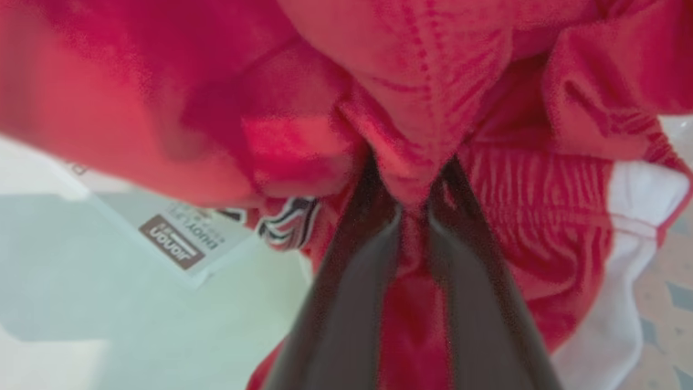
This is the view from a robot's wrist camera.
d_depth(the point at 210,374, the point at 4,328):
23 mm
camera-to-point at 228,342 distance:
162 mm
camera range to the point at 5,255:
138 mm
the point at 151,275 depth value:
146 mm
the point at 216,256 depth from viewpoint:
144 mm
